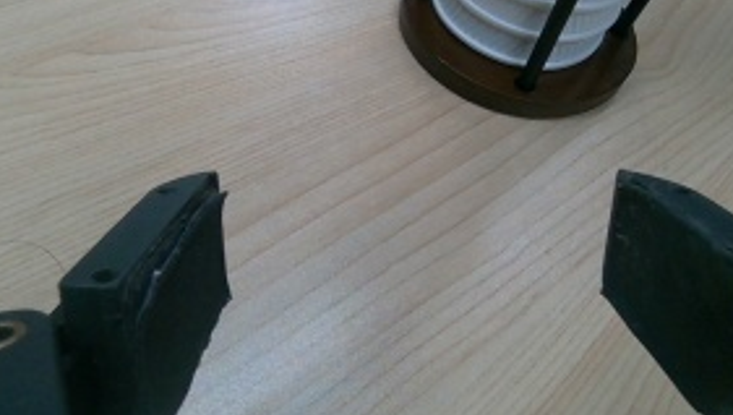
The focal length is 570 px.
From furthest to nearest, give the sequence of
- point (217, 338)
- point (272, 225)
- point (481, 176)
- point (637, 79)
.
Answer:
point (637, 79) → point (481, 176) → point (272, 225) → point (217, 338)

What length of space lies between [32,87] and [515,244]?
184 mm

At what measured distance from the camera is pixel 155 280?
2.86 inches

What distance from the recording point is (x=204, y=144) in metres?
0.202

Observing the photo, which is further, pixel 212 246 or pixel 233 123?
pixel 233 123

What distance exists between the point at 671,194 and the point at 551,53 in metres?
0.147

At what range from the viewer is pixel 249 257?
7.18 inches

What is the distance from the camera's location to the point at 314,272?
18.3cm

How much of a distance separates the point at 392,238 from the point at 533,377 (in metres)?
0.061

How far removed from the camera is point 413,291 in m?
0.185

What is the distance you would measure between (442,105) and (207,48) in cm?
9.8

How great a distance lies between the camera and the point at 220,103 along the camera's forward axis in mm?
213

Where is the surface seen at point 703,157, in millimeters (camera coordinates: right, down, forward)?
(139, -21, 234)

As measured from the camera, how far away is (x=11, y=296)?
16.5 cm

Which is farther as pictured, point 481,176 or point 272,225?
point 481,176

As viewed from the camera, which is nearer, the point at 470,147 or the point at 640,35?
the point at 470,147

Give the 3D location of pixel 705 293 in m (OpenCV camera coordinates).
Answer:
(0.046, 0.012, 0.078)

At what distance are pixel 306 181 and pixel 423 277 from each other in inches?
2.08

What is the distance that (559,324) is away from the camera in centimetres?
18.6

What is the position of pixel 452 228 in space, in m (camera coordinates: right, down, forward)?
(0.030, 0.007, 0.199)

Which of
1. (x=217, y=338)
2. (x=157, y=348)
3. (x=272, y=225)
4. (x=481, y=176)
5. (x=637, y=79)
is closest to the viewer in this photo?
(x=157, y=348)

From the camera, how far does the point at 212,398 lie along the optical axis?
0.160 meters
